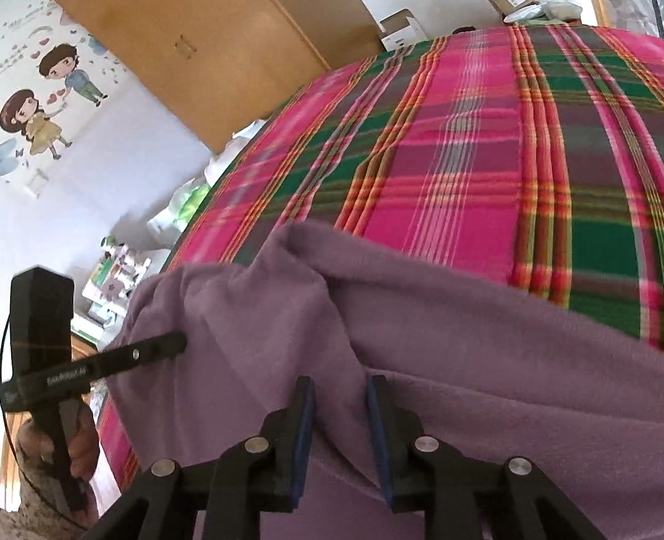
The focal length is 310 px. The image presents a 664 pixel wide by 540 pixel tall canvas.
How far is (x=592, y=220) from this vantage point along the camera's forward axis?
0.389 feet

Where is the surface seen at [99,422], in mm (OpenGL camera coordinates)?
(-334, -203, -306)

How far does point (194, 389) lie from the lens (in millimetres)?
197

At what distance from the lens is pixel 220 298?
0.19m

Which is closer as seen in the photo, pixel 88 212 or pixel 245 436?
pixel 245 436

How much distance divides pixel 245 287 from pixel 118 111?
4.755ft

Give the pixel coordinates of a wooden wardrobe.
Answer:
(223, 36)

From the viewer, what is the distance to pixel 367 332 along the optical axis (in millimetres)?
147

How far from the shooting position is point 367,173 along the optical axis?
0.799ft

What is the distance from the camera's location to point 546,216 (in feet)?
0.45

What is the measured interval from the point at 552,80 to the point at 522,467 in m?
0.32

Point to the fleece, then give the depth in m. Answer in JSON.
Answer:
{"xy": [349, 333], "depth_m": 0.150}

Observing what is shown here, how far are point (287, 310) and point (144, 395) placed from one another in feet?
0.60

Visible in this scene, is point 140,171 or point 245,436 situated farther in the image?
point 140,171

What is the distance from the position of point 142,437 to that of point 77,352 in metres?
0.97

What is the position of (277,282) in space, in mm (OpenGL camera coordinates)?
(-31, -7, -176)

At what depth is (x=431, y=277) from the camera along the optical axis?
13.6cm

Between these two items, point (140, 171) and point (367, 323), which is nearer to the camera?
point (367, 323)

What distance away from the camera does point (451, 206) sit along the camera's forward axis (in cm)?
17.7
